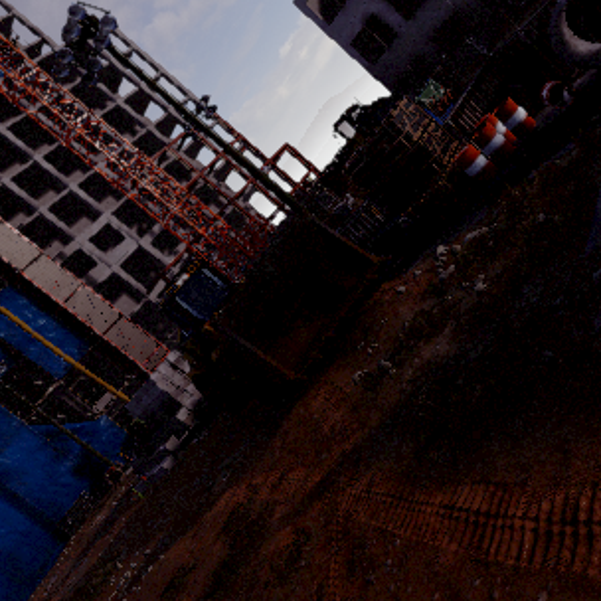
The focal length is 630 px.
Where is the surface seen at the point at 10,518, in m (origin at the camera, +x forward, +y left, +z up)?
(44.18, 19.57, -14.88)

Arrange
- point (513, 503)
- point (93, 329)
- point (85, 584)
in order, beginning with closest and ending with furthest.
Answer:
point (513, 503)
point (85, 584)
point (93, 329)

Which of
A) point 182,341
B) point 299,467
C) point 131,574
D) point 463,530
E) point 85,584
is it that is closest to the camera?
point 463,530

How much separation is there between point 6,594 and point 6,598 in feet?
0.78

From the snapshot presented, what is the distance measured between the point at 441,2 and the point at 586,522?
132 ft

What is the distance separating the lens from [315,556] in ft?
27.1

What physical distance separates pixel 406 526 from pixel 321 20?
1665 inches

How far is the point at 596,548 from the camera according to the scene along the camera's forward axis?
431 centimetres

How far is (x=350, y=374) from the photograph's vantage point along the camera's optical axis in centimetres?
1287

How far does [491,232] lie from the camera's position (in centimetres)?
1164

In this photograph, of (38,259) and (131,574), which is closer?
(131,574)

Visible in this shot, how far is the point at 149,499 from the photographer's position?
998 inches

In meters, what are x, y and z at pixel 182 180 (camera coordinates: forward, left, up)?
(71.78, 13.01, 13.42)

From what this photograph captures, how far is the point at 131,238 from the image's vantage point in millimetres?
60574

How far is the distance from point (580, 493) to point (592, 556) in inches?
24.7

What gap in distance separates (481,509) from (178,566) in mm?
9689

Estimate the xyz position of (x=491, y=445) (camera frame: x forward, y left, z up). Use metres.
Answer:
(6.50, -2.00, -1.51)

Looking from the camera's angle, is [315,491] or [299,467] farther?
[299,467]

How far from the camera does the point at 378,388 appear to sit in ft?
34.1

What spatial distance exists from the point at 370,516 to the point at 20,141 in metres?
60.7

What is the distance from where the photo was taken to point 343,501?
342 inches

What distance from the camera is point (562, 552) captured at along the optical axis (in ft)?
15.2

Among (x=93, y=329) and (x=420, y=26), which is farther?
(x=93, y=329)
